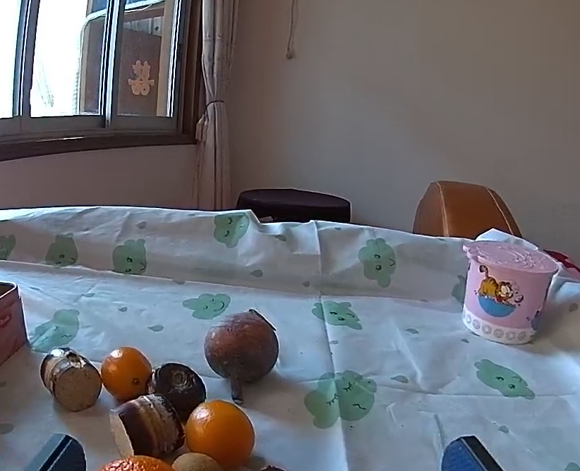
### Please tell me the depth of the big brown fruit at (241, 348) as seen from the camera. Answer in a sentence.
Measured from the camera, the big brown fruit at (241, 348) is 266 millimeters away.

### How far is the pink cartoon cup at (508, 294) from me, looking through this camera? Answer in a sentence.
The pink cartoon cup at (508, 294) has a depth from the camera of 376 millimeters.

### which one is more distant the cloud-print tablecloth at (399, 393) or the point at (196, 381)
Answer in a sentence.
When the cloud-print tablecloth at (399, 393) and the point at (196, 381) are compared by camera distance, the farther is the cloud-print tablecloth at (399, 393).

### Which is closer: the point at (577, 175), the point at (440, 455)? Answer in a sentence.
From the camera's viewpoint, the closer of the point at (577, 175) and the point at (440, 455) is the point at (440, 455).

### Tell me which of the point at (372, 175) and the point at (123, 17) is more distant from the lens. Answer in a sentence.
Depth comparison of the point at (372, 175) and the point at (123, 17): the farther is the point at (372, 175).

### How far into the scene is the point at (98, 102), counting from the camera? Answer in a sentence.
The distance between the lens and the point at (98, 102) is 1836 millimeters.

